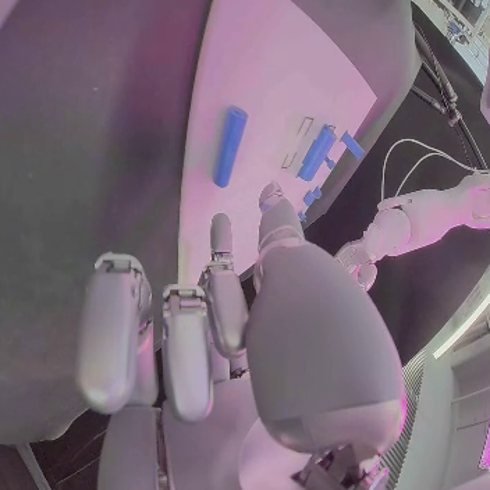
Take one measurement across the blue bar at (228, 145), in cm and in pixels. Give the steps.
Real span ≈ 4.8 cm
Edge pixels: (219, 185), (238, 108)
Span in the image = sqrt((238 - 219)^2 + (185 - 108)^2) = 79 px
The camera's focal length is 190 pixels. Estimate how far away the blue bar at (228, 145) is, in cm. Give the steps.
Depth = focal length * real span / span in the image = 190 * 4.8 / 79 = 11.5 cm
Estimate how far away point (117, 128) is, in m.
0.07
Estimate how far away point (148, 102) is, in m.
0.07
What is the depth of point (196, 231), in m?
0.19
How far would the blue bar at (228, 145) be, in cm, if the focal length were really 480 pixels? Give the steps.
Depth = focal length * real span / span in the image = 480 * 4.8 / 79 = 29.2 cm
